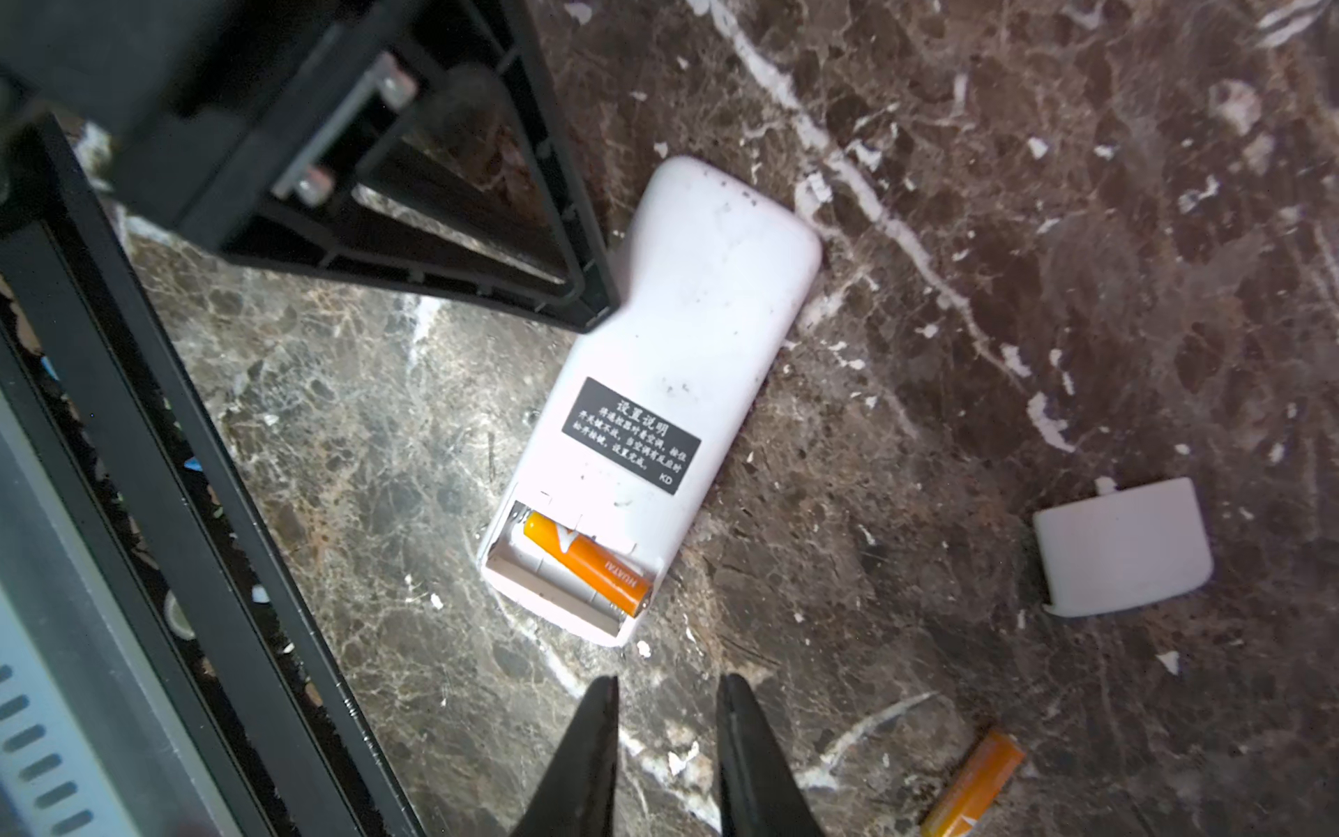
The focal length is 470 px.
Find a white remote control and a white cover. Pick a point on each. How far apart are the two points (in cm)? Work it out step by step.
White remote control: pixel (674, 347), depth ≈ 13.4 cm
White cover: pixel (1122, 547), depth ≈ 14.7 cm
Offset across the image ≈ 15.2 cm
Depth offset = 14.7 - 13.4 = 1.3 cm
Total distance = √(offset across the image² + depth offset²) = √(15.2² + 1.3²) = 15.3 cm
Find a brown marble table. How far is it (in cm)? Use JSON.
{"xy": [1086, 216], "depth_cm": 14.5}
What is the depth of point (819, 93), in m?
0.144
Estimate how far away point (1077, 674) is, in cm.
15.6
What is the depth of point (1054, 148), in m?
0.143
